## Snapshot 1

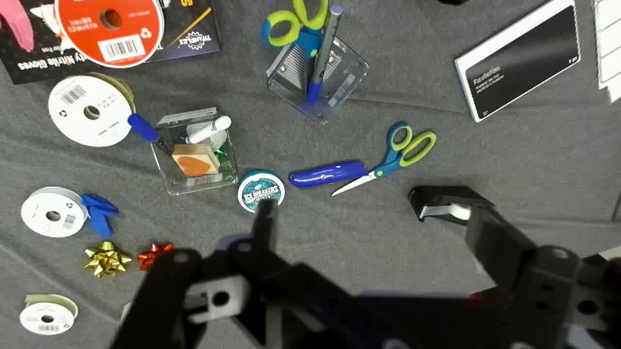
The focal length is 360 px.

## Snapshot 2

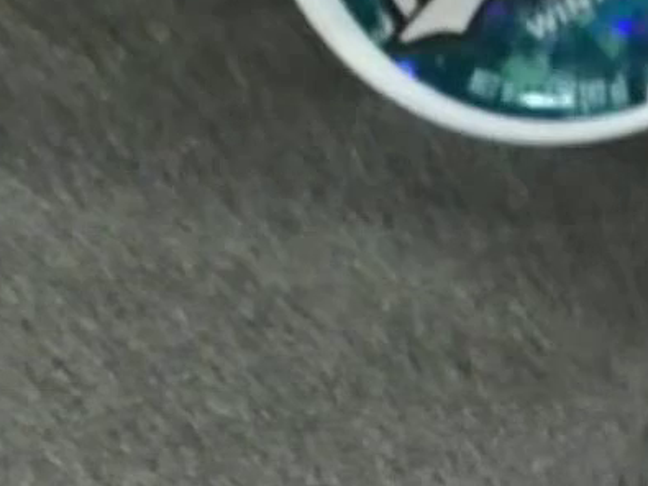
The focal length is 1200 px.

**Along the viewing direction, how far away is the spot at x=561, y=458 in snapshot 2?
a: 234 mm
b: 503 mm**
a

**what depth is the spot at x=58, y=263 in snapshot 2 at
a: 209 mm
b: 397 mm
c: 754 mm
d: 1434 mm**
a

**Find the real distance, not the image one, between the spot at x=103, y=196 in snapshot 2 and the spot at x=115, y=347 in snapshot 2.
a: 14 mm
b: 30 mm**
b

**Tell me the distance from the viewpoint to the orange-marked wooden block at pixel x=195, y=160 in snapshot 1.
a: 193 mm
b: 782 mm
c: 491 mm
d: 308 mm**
c

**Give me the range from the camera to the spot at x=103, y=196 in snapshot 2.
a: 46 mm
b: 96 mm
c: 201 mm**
c

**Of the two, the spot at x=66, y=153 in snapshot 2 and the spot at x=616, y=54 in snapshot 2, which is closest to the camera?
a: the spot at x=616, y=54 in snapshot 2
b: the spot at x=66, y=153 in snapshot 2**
a

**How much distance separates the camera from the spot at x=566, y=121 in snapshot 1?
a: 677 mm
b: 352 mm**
a

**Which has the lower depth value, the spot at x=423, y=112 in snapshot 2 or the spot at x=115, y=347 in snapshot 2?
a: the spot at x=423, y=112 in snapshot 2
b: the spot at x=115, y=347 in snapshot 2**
a

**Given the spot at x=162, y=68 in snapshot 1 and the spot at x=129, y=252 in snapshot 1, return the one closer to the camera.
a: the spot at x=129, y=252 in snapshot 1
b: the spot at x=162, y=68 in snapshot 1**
b

